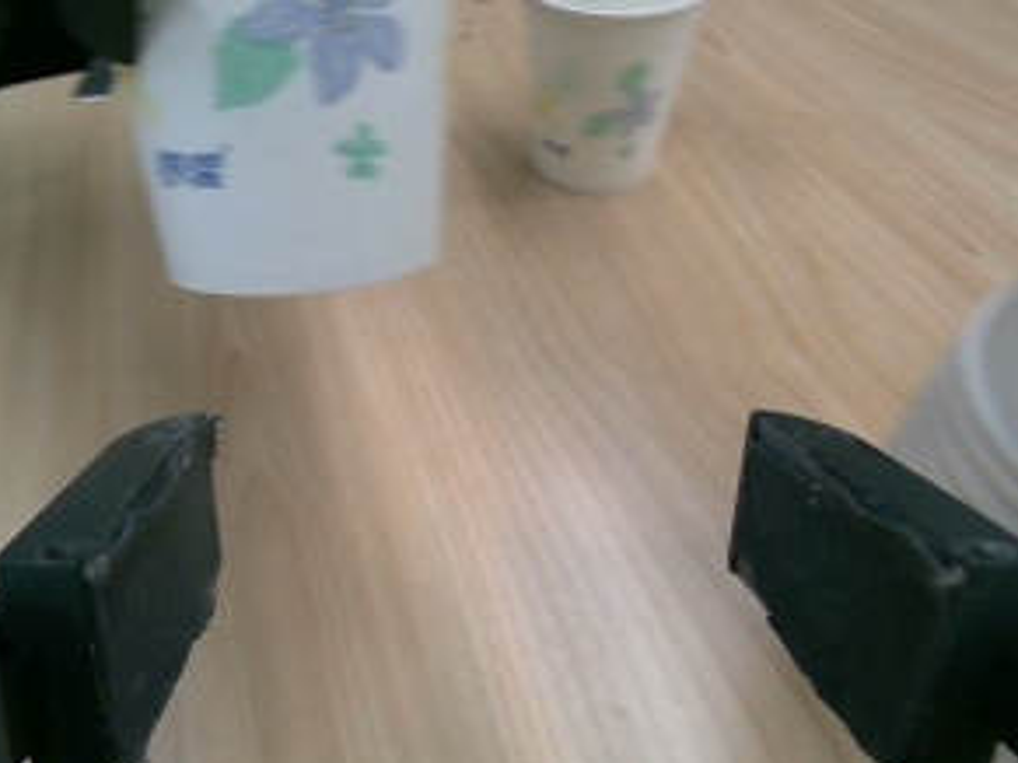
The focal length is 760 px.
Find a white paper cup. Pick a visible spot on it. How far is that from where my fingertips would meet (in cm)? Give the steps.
Where the fingertips would meet: at (474, 463), depth ≈ 11.2 cm
White paper cup: at (610, 43), depth ≈ 27.2 cm
Forward = object depth - fingertip depth = 27.2 - 11.2 = 16.0 cm
Right of the fingertips ≈ 6.2 cm
Down from the fingertips ≈ -14.1 cm
Straight-line distance = sqrt(forward^2 + right^2 + down^2) = sqrt(16.0^2 + 6.2^2 + (-14.1)^2) = 22.2 cm
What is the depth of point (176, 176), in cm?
12.6
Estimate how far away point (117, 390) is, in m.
0.274
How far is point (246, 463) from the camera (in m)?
0.250
